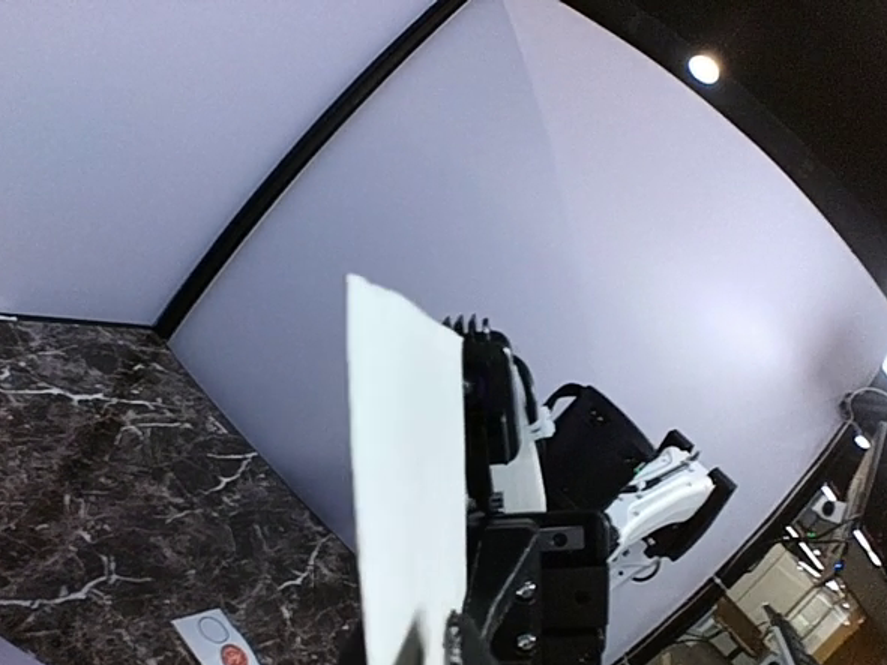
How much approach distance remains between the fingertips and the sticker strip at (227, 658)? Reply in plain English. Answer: The axial distance from the jaws to the sticker strip at (227, 658) is 20.3 cm.
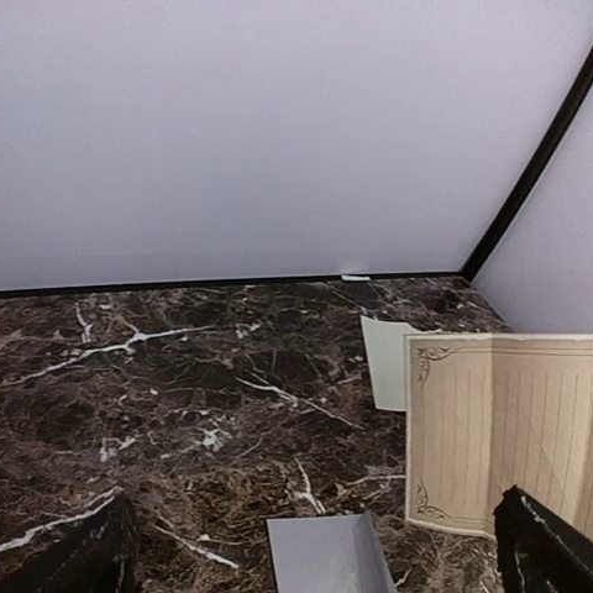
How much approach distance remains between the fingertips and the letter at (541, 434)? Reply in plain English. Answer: The axial distance from the jaws to the letter at (541, 434) is 12.8 cm.
